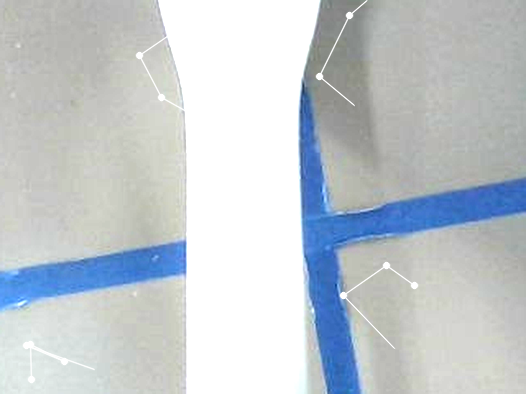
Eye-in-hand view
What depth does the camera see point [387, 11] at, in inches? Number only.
8.0
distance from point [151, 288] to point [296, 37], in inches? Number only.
3.8
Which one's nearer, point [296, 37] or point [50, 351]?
point [296, 37]
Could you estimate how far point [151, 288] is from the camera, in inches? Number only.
8.6
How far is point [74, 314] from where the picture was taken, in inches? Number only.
8.7
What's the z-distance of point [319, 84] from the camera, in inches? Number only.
8.1
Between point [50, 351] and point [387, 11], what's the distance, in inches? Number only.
5.4
